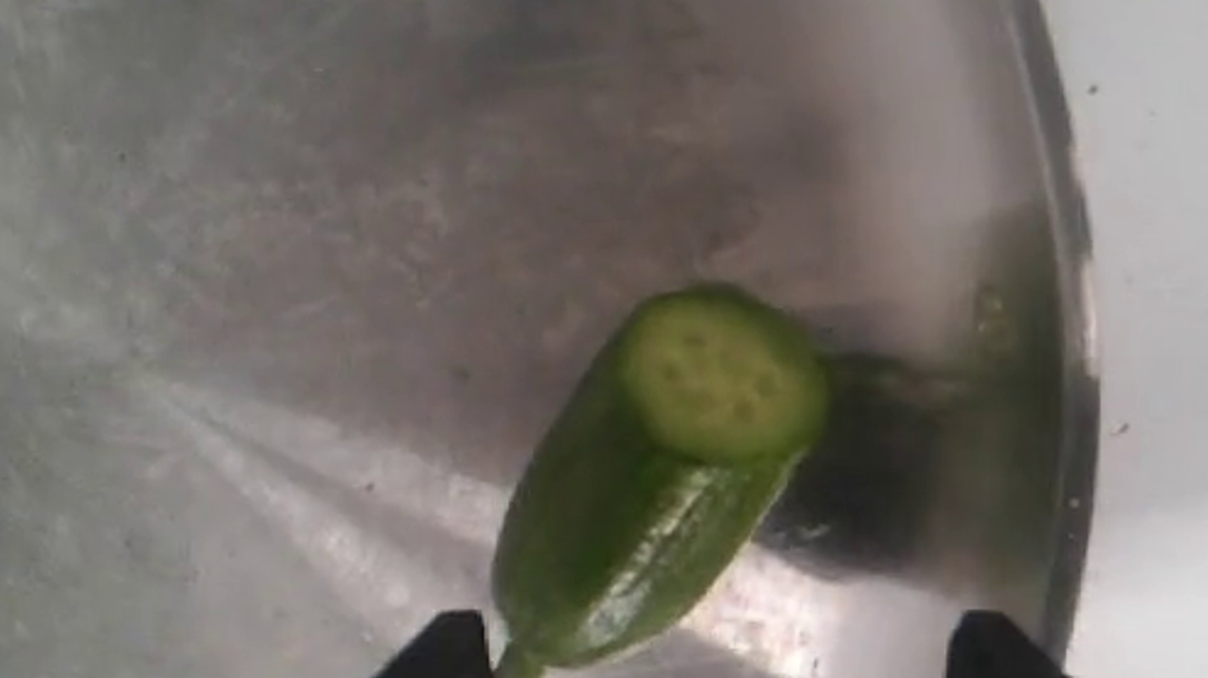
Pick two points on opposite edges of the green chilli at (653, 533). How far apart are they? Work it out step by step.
Actual size ~ 2.8 cm
Endpoints: (537, 448), (717, 579)
Size in pixels = sqrt((717 - 537)**2 + (579 - 448)**2) = 223 px
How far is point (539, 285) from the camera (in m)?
0.15
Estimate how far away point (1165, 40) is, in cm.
12.9
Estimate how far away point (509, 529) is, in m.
0.15
